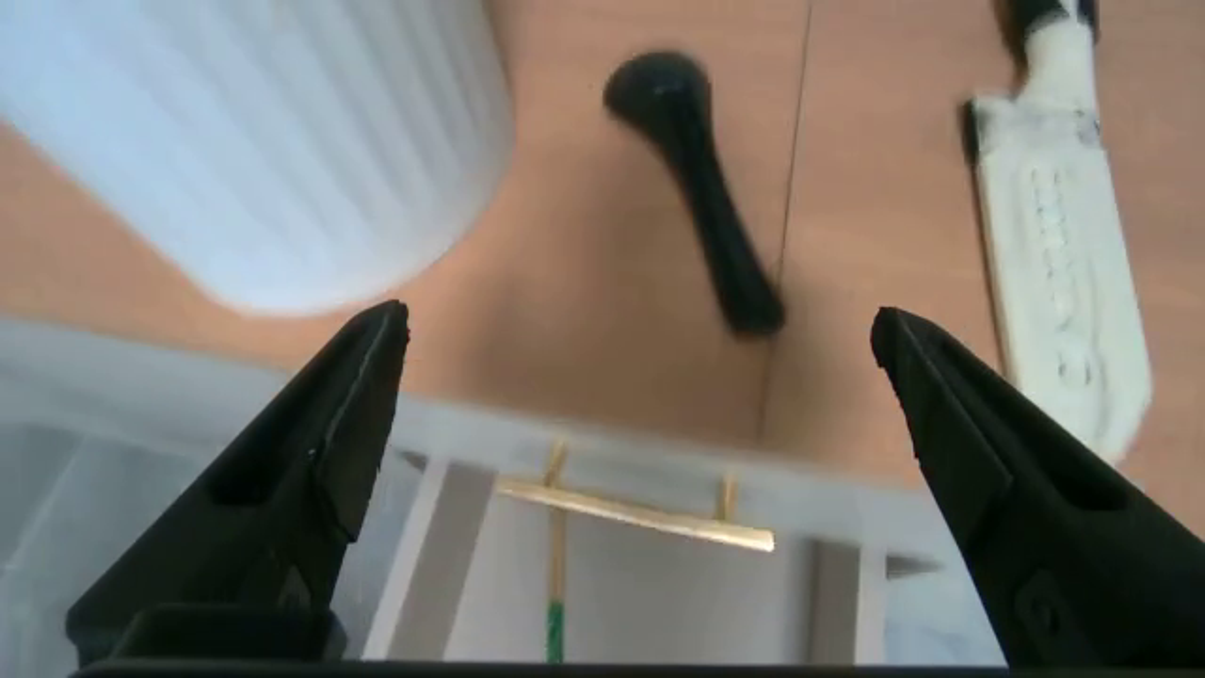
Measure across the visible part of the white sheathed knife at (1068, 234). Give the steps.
Actual span ≈ 5.0 cm
Edge pixels: (986, 249), (1121, 226)
Span in pixels = √((1121 − 986)² + (249 − 226)²) = 137 px
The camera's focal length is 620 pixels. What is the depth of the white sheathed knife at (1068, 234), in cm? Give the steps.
Distance = focal length × actual span ÷ span in pixels = 620 × 5.0 ÷ 137 = 22.6 cm
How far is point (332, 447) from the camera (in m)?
0.085
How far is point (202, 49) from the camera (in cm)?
13.6
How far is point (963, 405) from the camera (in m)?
0.093
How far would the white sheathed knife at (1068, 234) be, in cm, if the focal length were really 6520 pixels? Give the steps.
Distance = focal length × actual span ÷ span in pixels = 6520 × 5.0 ÷ 137 = 238.0 cm
